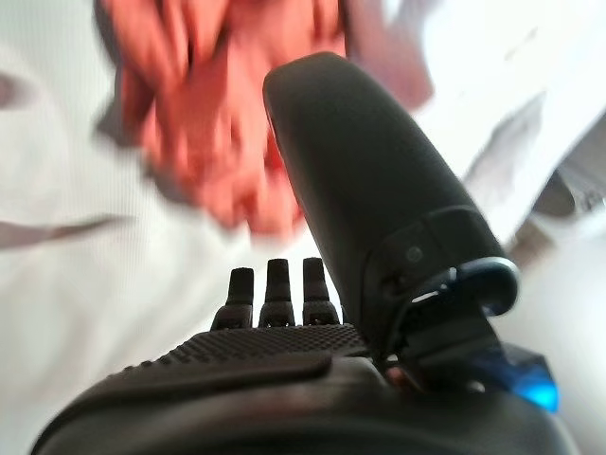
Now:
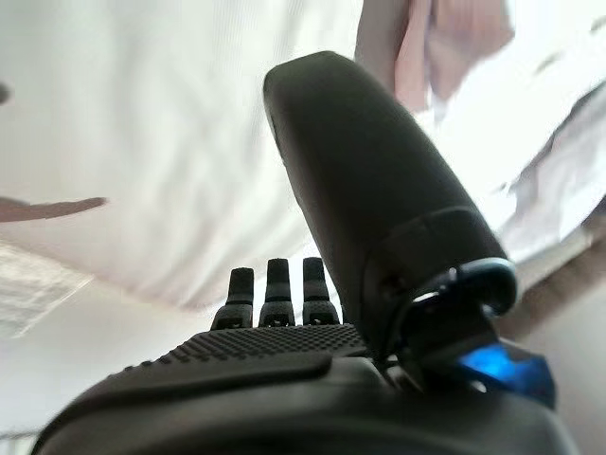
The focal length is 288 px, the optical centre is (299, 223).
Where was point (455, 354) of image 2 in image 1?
on the gripper
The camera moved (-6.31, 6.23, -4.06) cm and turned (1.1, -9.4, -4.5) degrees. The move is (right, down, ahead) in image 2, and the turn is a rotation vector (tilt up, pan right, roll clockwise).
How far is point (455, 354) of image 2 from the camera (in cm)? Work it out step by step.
In image 1: it moves with the camera, so can't triangulate
Depth ≈ 4.8 cm
